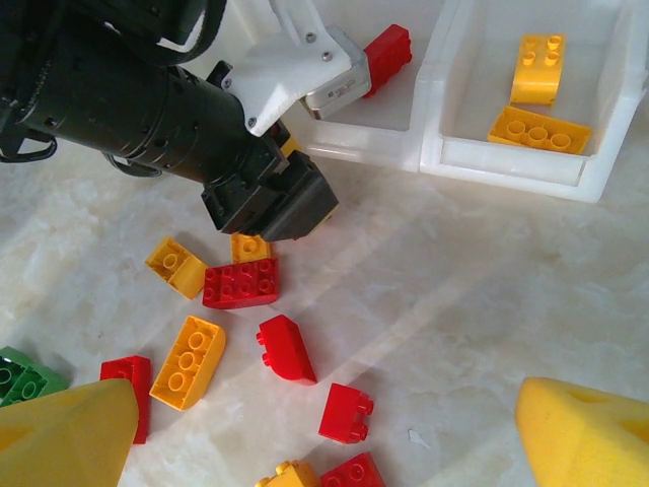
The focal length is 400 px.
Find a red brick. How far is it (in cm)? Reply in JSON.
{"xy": [390, 46], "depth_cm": 35.6}
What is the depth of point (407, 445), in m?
0.252
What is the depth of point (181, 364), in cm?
29.8
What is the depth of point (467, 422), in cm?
24.9
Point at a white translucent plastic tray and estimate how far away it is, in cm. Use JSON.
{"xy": [507, 163], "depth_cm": 27.2}
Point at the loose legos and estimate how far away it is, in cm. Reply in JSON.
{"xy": [241, 283], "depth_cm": 31.0}
